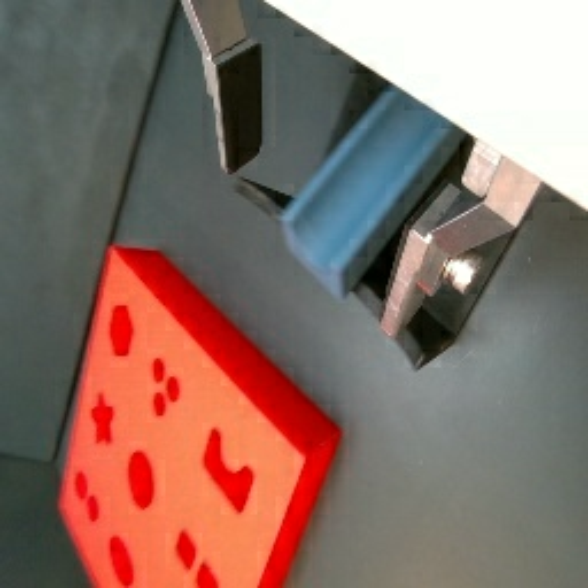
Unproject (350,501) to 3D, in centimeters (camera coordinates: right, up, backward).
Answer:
(4.3, -10.5, -24.4)

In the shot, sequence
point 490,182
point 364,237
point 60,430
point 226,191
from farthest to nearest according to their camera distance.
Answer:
1. point 60,430
2. point 226,191
3. point 364,237
4. point 490,182

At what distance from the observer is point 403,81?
7.5 cm

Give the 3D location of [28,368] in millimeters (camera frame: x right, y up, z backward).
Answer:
(-317, -66, -437)

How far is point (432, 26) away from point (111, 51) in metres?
0.36

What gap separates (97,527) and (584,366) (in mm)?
387

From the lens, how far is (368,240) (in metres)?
0.16

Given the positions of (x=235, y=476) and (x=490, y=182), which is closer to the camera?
(x=490, y=182)

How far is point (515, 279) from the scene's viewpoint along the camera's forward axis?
18.9 cm

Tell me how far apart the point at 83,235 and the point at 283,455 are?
311 mm

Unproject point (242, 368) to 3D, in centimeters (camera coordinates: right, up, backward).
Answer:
(-3.2, -3.8, -25.4)

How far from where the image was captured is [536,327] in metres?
0.18

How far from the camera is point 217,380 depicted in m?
0.24

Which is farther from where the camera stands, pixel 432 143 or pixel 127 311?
pixel 127 311

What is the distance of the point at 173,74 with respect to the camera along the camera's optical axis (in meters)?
0.34

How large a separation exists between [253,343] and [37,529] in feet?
1.20

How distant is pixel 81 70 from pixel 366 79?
0.909ft

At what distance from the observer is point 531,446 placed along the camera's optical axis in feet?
0.61

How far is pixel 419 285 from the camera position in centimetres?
11.4

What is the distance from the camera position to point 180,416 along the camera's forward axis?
0.873 feet

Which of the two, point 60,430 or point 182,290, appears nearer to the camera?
point 182,290

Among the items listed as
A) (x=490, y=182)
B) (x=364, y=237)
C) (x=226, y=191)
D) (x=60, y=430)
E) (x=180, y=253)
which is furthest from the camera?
(x=60, y=430)
